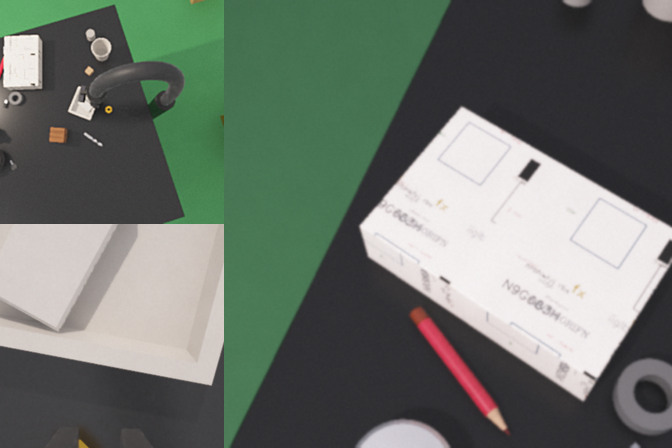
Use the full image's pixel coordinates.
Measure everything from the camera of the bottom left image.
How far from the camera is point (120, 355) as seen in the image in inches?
5.35

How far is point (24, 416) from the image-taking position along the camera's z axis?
167 mm

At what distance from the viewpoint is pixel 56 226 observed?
0.422 ft

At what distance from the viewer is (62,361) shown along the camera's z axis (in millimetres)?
161

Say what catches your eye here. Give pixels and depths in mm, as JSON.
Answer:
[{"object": "tray", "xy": [134, 285], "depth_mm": 150}, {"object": "block", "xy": [59, 237], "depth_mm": 129}]

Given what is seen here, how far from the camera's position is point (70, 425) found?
0.550 feet

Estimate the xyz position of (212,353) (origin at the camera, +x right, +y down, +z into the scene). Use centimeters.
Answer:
(3.8, 0.7, 13.5)

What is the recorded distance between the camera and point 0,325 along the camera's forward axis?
135mm

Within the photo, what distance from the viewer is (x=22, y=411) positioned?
16.6cm

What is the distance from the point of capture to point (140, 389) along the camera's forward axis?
16.4 cm
